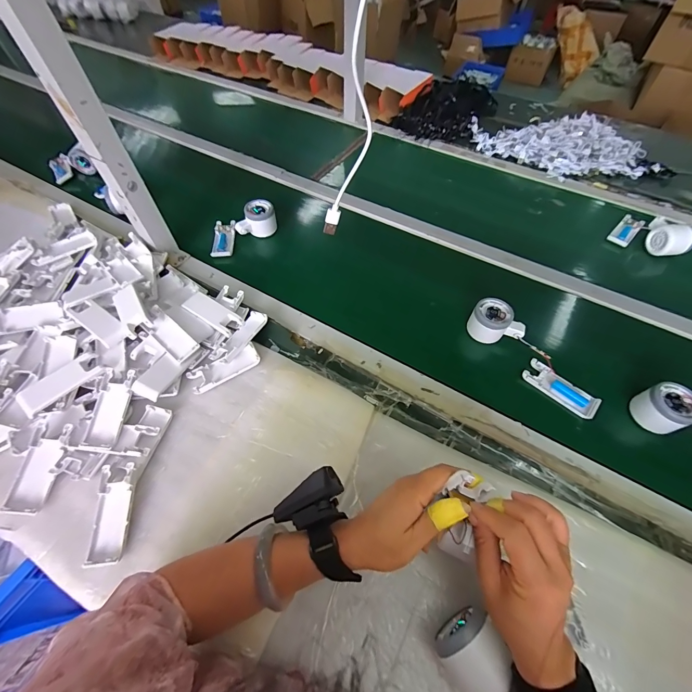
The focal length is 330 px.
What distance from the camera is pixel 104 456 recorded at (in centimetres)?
41.8

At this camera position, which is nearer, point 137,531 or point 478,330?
point 137,531

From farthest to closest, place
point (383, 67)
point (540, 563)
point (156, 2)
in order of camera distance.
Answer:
point (156, 2) → point (383, 67) → point (540, 563)

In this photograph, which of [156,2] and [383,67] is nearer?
[383,67]

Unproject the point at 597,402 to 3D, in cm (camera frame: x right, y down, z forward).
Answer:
(36.1, 8.2, 47.0)

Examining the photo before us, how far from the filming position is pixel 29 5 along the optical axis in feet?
1.16

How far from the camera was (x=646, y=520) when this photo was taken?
1.297 ft

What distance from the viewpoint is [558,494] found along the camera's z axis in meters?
0.41

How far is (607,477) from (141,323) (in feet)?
2.21

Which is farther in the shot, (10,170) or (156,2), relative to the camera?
(156,2)

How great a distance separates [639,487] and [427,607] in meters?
0.31

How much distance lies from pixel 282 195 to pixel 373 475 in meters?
0.63

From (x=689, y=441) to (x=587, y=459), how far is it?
168mm

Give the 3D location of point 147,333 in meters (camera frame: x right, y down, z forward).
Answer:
(-0.297, -0.019, 0.491)

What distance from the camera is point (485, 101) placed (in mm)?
1009

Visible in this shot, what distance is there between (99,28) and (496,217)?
200.7 cm

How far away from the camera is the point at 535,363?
20.24 inches

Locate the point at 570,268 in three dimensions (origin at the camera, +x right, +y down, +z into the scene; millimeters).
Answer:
(494, -170, 722)

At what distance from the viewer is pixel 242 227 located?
2.140 feet

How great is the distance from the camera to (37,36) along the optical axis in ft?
1.21

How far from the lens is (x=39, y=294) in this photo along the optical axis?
53.5 cm

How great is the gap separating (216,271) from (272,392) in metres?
0.29

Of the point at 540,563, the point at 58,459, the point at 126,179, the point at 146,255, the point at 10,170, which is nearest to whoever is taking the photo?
the point at 540,563
